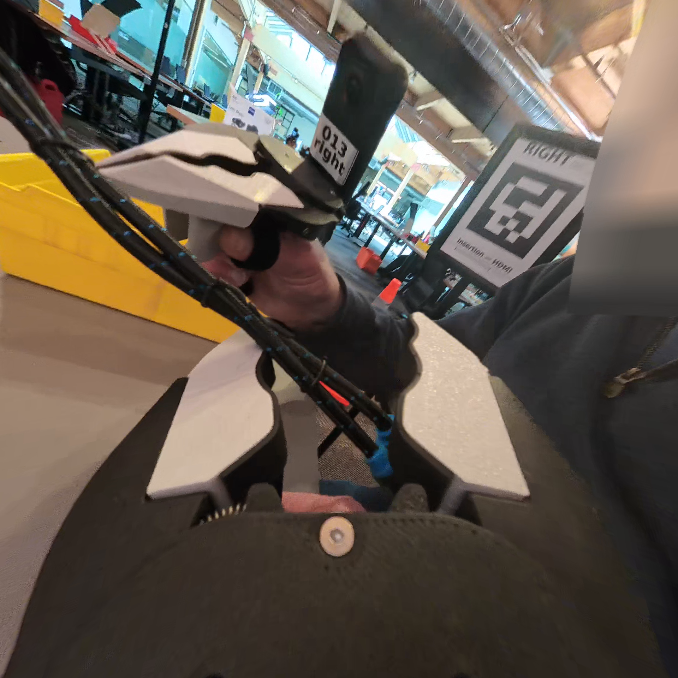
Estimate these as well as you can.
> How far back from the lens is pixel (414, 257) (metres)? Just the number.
4.162
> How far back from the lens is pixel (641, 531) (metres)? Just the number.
0.176
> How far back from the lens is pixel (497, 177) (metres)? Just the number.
0.624
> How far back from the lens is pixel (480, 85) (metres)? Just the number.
3.328
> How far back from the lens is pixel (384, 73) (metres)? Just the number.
0.164
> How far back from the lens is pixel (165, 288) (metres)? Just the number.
0.303
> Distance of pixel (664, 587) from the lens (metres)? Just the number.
0.161
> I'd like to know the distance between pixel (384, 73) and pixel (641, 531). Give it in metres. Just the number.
0.316
